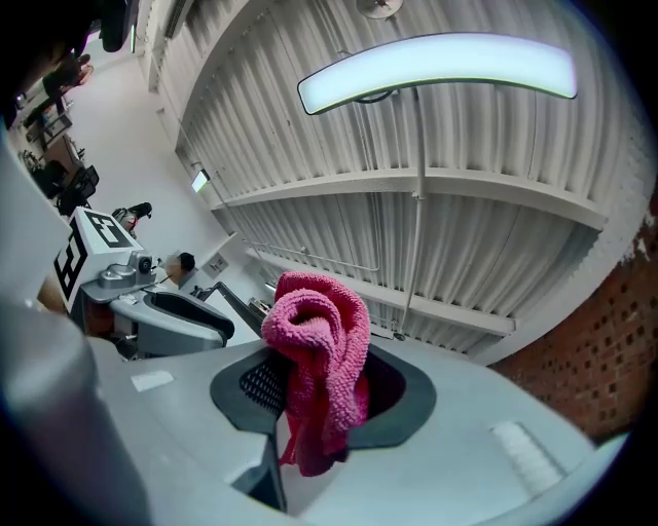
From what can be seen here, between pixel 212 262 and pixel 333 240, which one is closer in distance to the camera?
pixel 333 240

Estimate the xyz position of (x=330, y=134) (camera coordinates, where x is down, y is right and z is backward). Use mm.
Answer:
(-936, 24, -987)

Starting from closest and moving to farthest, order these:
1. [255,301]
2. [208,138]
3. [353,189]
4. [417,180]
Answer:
[417,180], [353,189], [208,138], [255,301]

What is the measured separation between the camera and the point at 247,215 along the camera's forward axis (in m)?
2.647

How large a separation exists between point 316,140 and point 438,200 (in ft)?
3.416

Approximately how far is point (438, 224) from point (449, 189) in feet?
1.296

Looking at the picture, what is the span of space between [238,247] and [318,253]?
97.55 inches

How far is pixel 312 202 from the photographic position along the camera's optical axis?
161.0 centimetres

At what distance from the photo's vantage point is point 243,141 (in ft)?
4.672

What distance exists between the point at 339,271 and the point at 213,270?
2.926m

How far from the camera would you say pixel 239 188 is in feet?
7.178

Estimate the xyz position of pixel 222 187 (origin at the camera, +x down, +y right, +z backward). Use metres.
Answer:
(-1.329, -1.959, -2.442)

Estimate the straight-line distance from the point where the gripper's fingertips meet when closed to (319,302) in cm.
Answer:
4.7

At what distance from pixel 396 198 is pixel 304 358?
1275mm

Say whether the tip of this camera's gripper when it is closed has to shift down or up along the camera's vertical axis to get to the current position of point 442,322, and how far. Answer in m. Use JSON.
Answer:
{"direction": "down", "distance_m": 0.844}

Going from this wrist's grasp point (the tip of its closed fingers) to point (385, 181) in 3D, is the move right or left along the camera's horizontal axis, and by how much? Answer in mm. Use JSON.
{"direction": "right", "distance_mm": 373}

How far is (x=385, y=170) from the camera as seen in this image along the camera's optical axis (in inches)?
38.43

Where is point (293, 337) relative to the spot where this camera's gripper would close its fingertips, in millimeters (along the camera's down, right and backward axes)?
(-18, -8, 44)

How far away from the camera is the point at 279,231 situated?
2.444 meters

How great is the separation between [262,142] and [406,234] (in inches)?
66.75

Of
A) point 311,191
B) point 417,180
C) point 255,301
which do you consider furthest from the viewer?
point 255,301

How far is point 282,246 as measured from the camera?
107.11 inches

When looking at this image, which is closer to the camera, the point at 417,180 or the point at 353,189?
the point at 417,180

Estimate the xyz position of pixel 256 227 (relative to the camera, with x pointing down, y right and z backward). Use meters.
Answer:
(-0.591, -1.355, -2.797)

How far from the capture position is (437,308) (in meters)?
1.519

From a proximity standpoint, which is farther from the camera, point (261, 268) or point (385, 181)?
point (261, 268)

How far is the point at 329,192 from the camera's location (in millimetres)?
1196
